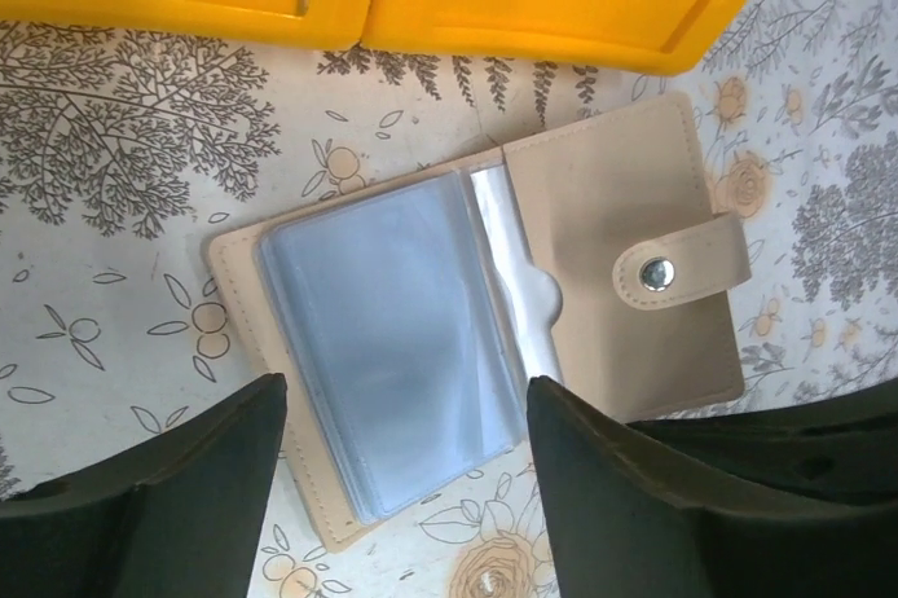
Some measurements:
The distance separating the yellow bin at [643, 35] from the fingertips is 13 cm.
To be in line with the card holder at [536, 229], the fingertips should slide 4 cm right.
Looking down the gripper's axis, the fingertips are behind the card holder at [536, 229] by 6 cm.
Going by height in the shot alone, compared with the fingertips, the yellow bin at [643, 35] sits higher.
